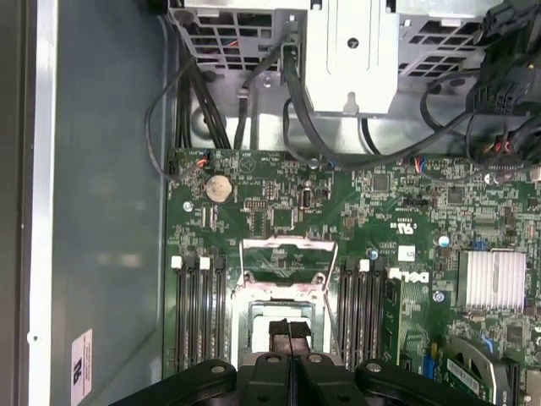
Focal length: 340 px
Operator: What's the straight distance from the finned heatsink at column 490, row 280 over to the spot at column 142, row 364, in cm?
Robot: 26.0
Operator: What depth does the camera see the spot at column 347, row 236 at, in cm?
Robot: 25.9
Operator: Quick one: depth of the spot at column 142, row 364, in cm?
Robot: 22.3
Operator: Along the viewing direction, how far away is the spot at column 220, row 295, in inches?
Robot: 10.1
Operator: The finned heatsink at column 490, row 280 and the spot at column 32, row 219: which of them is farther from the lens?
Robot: finned heatsink at column 490, row 280
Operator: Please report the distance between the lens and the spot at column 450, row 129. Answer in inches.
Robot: 9.4
